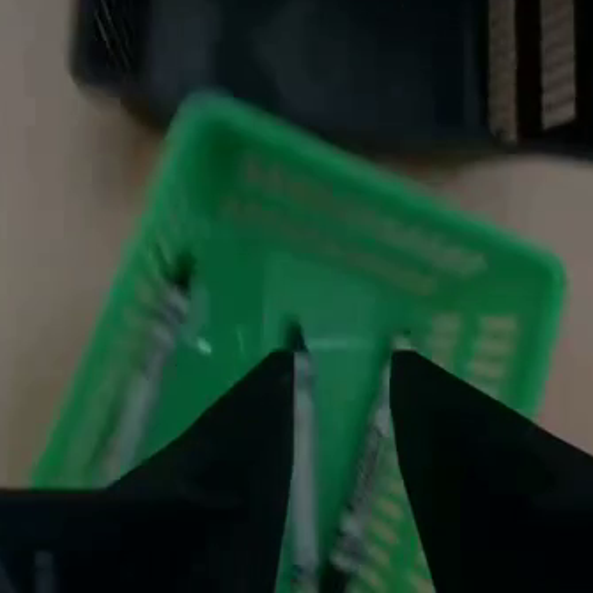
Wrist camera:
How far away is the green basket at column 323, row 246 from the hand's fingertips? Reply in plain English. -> The fingertips are 8.7 cm from the green basket.
